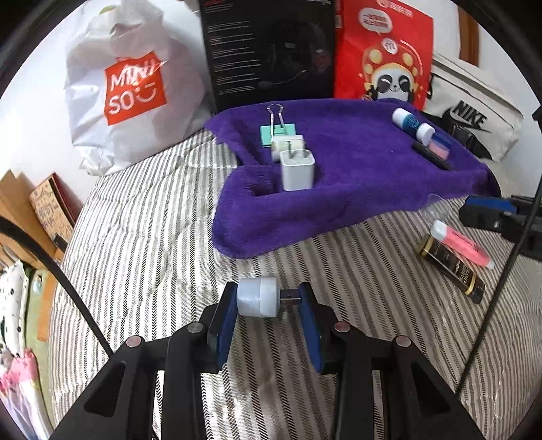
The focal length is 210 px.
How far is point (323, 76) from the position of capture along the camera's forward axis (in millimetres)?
267

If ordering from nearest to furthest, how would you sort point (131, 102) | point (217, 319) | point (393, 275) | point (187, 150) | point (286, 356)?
point (217, 319) < point (286, 356) < point (393, 275) < point (131, 102) < point (187, 150)

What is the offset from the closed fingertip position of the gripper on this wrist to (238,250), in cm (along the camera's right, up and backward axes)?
(-2.0, 2.4, -1.1)

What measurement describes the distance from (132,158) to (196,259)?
0.725 ft

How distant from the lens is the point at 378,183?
13.5 cm

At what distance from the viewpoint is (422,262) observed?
132 mm

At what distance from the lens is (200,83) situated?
245 millimetres

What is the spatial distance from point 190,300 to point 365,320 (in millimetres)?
117

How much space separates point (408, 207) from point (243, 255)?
151mm

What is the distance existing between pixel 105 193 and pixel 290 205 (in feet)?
0.875

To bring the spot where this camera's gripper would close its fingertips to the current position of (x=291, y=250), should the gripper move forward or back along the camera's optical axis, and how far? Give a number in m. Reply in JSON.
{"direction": "forward", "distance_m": 0.020}

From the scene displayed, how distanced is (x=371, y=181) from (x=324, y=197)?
4.1 centimetres

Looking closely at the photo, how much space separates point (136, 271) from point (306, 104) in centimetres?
30.0

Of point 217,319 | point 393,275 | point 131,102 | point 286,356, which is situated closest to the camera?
point 217,319

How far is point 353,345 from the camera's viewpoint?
6.6cm

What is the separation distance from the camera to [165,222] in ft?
0.591

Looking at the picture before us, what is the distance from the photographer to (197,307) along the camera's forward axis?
0.128 m

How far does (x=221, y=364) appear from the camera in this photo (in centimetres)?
6.8

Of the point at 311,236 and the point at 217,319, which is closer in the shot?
the point at 217,319

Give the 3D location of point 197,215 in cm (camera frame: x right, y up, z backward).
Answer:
(-6.4, 1.7, -18.1)

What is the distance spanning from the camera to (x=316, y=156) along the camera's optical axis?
21.4cm

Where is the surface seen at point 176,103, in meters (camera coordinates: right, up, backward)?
(-0.123, 0.178, -0.220)

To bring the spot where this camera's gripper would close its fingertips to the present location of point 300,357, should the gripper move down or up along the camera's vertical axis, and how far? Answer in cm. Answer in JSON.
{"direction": "down", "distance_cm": 3.7}

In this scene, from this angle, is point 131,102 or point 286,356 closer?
point 286,356

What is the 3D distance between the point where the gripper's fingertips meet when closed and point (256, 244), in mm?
32

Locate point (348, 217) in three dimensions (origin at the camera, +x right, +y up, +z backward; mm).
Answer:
(62, 13, -151)

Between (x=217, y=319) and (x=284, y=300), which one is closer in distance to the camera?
(x=217, y=319)
